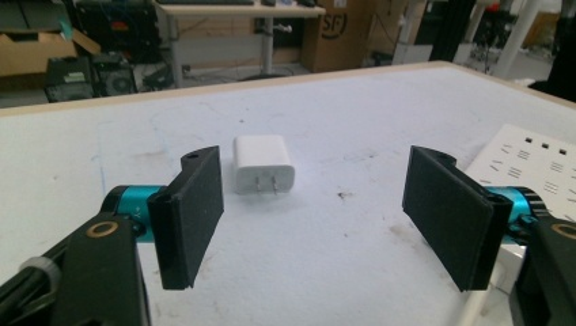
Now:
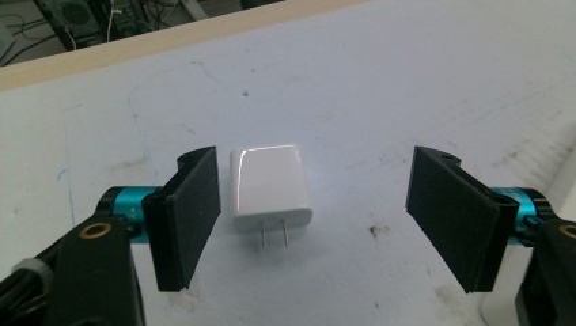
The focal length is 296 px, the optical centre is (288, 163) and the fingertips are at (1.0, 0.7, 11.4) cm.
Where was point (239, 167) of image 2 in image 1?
[240, 145]
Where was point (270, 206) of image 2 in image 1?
[264, 162]
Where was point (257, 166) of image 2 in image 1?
[253, 144]
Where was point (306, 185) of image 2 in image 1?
[289, 156]
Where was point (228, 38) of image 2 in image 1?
[229, 92]
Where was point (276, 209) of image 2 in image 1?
[268, 164]
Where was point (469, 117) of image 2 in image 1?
[407, 139]
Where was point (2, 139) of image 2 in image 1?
[46, 137]
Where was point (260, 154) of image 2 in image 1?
[255, 139]
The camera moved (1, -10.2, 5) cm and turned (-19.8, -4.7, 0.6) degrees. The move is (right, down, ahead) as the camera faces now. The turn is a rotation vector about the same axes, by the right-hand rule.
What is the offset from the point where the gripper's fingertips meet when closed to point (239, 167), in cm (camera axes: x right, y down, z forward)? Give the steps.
Same point in image 1: (240, 145)
Lens distortion: small
Without the rotation = (240, 145) rotated by (19.8, 4.7, -0.6) degrees = (261, 37)
Parallax in y = 37 - 167 = -130 px
Pixels from centre = 37 - 163 = -126 px
Depth = (focal length · move down - pixels from centre · move ahead) / parallax = (296 · (-10.2) - (-126) · 5) / (-130) = (-3019.2 - (-630)) / (-130) = -2389.2 / (-130) = 18.4 cm
Right of the camera = (x - centre x) · depth / focal length = (239 - 288) · 18.4 / 296 = -3.0 cm
Down from the camera = (y - centre y) · depth / focal length = (167 - 163) · 18.4 / 296 = 0.2 cm
From the fingertips = (right, down, depth) - fingertips = (-3.0, 0.2, 18.4) - (1.0, 0.7, 11.4) = (-4.0, -0.5, 7.0) cm
Between the fingers? no
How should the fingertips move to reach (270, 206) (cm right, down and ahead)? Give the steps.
Same point in image 1: (264, 162)
Lens distortion: small
Without the rotation = (264, 162) rotated by (19.8, 4.7, -0.6) degrees = (287, 56)
Parallax in y = 56 - 206 = -150 px
Pixels from centre = 56 - 163 = -107 px
Depth = (focal length · move down - pixels from centre · move ahead) / parallax = (296 · (-10.2) - (-107) · 5) / (-150) = (-3019.2 - (-535)) / (-150) = -2484.2 / (-150) = 16.6 cm
Right of the camera = (x - centre x) · depth / focal length = (270 - 288) · 16.6 / 296 = -1.0 cm
Down from the camera = (y - centre y) · depth / focal length = (206 - 163) · 16.6 / 296 = 2.4 cm
From the fingertips = (right, down, depth) - fingertips = (-1.0, 2.4, 16.6) - (1.0, 0.7, 11.4) = (-2.0, 1.7, 5.2) cm
Between the fingers? no
